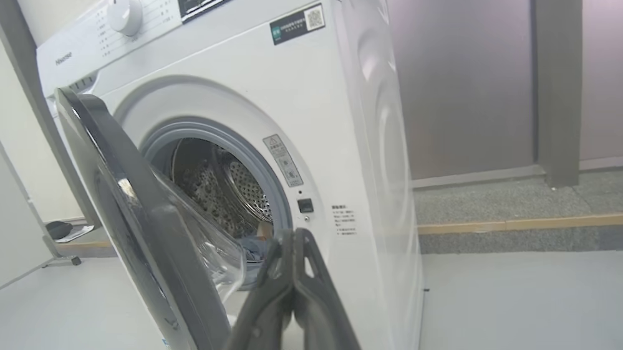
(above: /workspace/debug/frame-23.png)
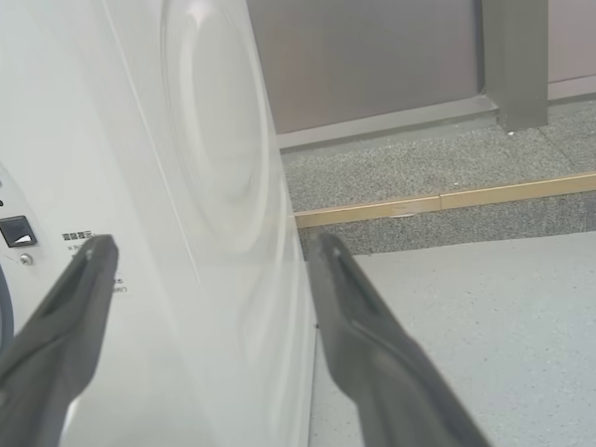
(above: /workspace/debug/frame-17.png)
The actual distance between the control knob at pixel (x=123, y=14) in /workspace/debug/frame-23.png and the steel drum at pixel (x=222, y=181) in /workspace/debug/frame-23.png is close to 0.513 meters.
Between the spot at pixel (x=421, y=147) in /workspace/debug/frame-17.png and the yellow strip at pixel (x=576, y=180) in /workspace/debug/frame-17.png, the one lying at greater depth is the spot at pixel (x=421, y=147) in /workspace/debug/frame-17.png.
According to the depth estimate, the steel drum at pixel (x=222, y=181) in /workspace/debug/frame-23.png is 0.889 meters from the camera.
